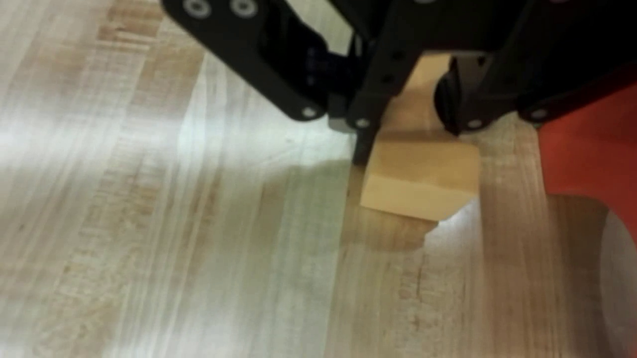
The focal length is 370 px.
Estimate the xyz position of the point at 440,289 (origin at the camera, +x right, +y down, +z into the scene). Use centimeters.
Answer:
(4.9, 4.4, 14.8)

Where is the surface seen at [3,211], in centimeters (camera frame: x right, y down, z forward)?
(-13.5, 1.3, 15.5)

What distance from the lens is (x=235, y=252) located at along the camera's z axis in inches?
5.95

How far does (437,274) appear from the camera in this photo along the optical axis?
0.493ft

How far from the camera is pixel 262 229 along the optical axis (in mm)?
155

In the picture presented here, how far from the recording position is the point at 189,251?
151mm

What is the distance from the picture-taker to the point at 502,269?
0.497 ft

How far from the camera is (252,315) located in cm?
14.3

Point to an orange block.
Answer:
(421, 174)

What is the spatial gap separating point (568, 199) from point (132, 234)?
0.624ft

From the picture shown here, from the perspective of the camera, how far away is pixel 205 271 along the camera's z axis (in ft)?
0.487

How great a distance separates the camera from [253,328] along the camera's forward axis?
0.141 metres
